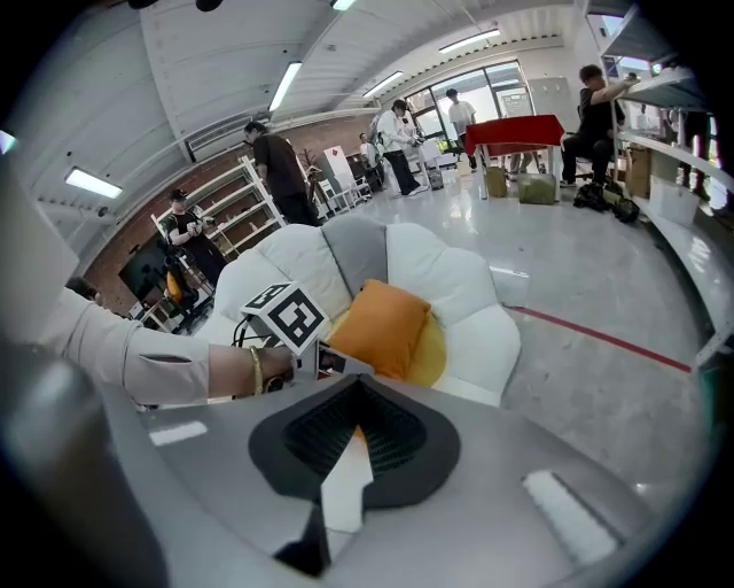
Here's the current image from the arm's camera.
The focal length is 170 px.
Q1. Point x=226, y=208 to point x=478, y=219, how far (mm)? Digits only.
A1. 4109

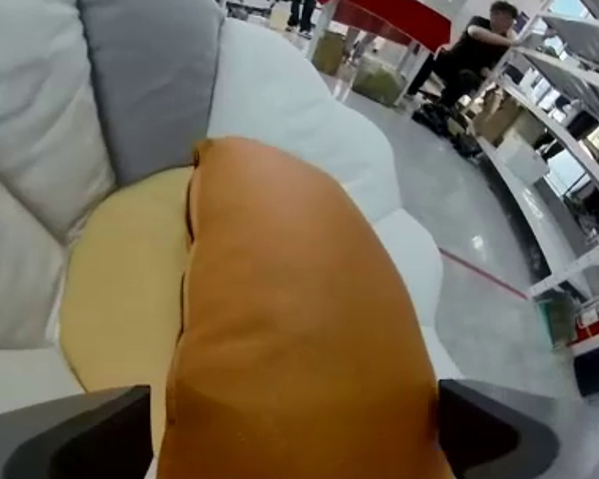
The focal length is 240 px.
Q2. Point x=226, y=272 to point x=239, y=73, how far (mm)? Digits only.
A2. 346

